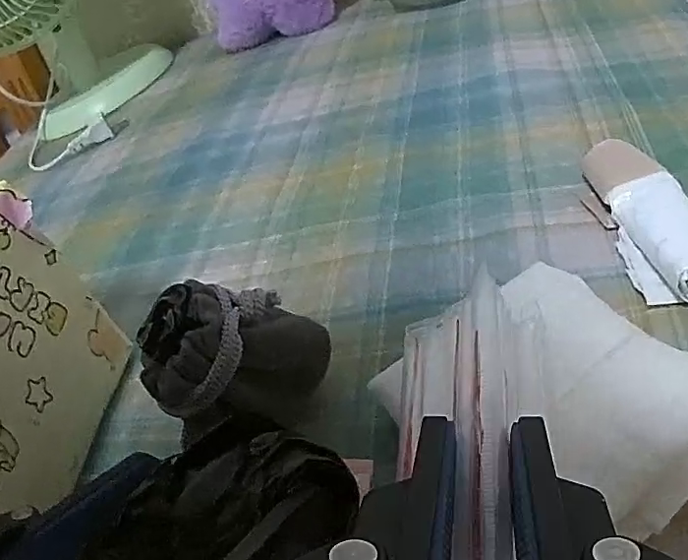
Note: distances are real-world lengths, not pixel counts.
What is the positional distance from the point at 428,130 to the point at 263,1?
0.932 feet

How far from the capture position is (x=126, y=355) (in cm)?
25.7

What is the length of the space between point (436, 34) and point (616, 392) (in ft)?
1.19

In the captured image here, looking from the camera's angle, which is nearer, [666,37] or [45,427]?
[45,427]

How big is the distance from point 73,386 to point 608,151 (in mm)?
239

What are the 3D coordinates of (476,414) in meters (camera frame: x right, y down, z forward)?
(0.029, 0.030, 0.129)

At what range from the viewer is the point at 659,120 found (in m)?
0.26

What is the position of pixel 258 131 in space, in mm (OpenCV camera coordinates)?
(-59, -97, 393)

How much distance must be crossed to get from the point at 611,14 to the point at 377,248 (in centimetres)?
27.8

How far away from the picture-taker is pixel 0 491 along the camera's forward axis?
0.578 feet

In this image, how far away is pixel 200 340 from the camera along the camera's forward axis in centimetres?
17.2

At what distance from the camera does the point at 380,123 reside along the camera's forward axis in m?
0.34

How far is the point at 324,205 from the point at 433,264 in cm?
8.0

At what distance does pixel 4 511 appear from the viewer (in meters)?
0.17

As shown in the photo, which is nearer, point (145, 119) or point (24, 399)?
point (24, 399)

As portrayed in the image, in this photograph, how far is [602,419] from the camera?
0.14 meters

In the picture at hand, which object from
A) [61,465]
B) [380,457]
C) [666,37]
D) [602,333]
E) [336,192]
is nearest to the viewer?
[602,333]

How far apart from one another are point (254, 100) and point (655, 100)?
0.28m

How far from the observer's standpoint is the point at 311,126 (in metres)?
0.37

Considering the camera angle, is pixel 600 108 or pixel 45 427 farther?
pixel 600 108

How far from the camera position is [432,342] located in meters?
0.16

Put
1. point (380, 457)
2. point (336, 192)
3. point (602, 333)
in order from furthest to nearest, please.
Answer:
point (336, 192)
point (380, 457)
point (602, 333)

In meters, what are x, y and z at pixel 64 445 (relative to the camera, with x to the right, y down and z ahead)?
(-0.110, 0.061, 0.210)
